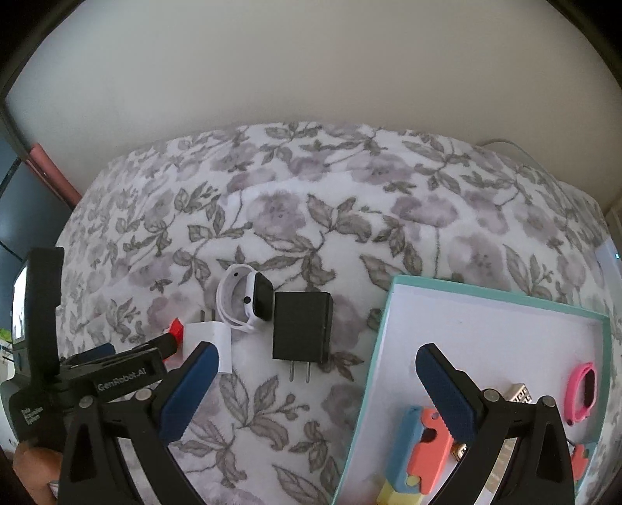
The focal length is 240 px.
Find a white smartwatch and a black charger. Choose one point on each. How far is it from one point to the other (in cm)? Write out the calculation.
White smartwatch: at (257, 300), depth ≈ 18.5 cm
Black charger: at (303, 314), depth ≈ 17.1 cm
Difference across the image ≈ 3.8 cm
Depth difference = 18.5 − 17.1 = 1.4 cm
Straight-line distance = √(difference across the image² + depth difference²) = √(3.8² + 1.4²) = 4.0 cm
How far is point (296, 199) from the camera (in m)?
0.247
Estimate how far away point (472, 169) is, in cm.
24.1
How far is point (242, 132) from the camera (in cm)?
34.5
